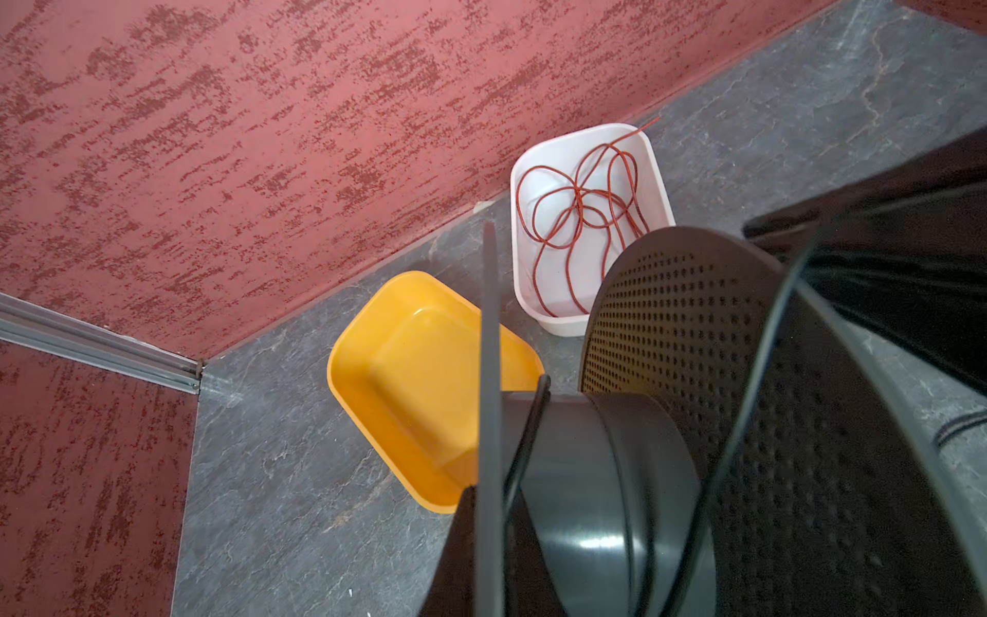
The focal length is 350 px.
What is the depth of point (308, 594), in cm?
36.2
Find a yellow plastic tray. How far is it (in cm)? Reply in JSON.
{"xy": [402, 371], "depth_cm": 44.1}
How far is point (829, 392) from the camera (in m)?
0.066
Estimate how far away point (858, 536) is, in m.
0.061
